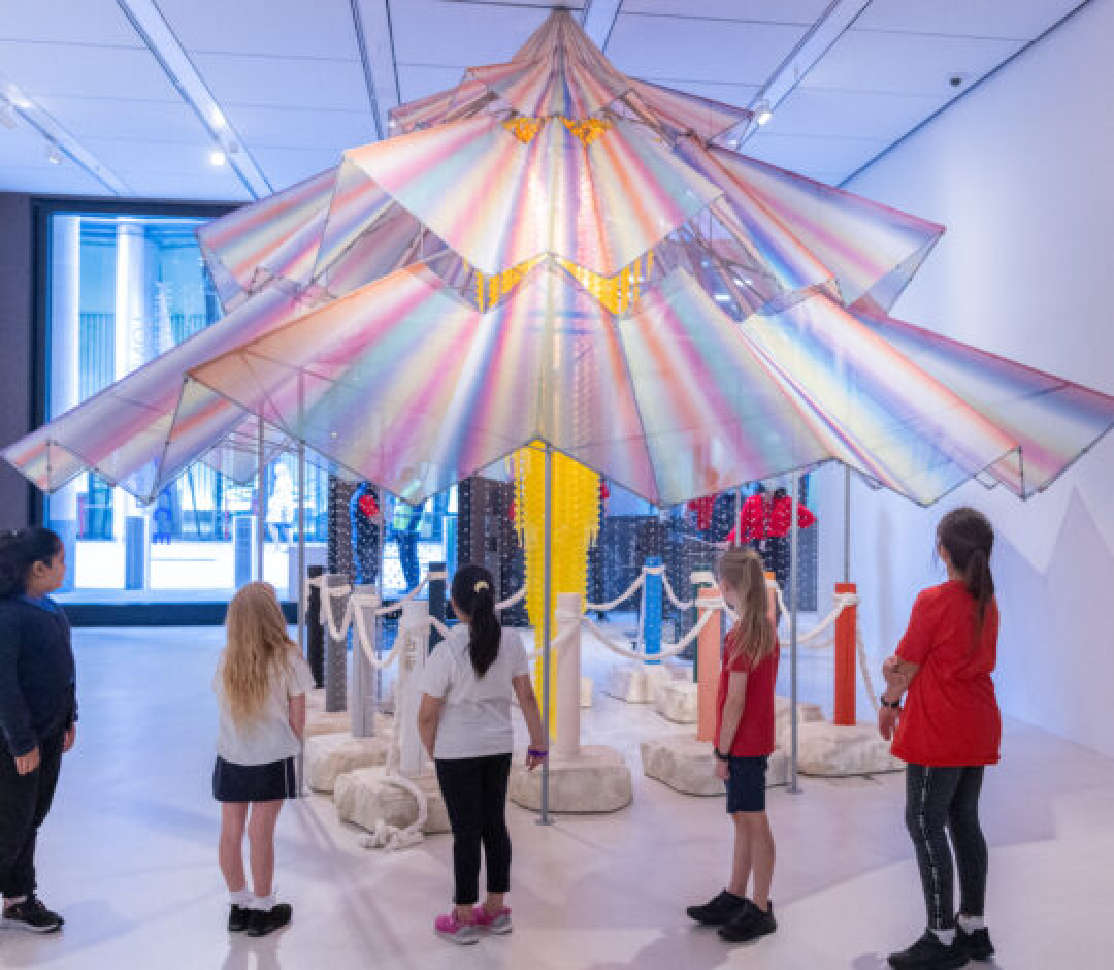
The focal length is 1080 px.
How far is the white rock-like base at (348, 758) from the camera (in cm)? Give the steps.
Endpoints: (304, 761), (384, 761)
True span ≈ 35.4 cm
Span in the image = 384 - 304 = 80 px
Distance = focal length · true span / span in the image = 1080 · 35.4 / 80 = 477.9 cm
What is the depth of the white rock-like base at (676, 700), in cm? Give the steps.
Endpoints: (677, 680), (677, 723)
True span ≈ 24.8 cm
Span in the image = 723 - 680 = 43 px
Distance = focal length · true span / span in the image = 1080 · 24.8 / 43 = 622.9 cm
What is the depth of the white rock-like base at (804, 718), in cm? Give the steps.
Endpoints: (785, 696), (785, 754)
True span ≈ 29.9 cm
Span in the image = 754 - 696 = 58 px
Distance = focal length · true span / span in the image = 1080 · 29.9 / 58 = 556.8 cm
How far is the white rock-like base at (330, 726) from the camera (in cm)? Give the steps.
Endpoints: (307, 727), (349, 721)
True span ≈ 21.2 cm
Span in the image = √((349 - 307)² + (727 - 721)²) = 42 px
Distance = focal length · true span / span in the image = 1080 · 21.2 / 42 = 545.1 cm
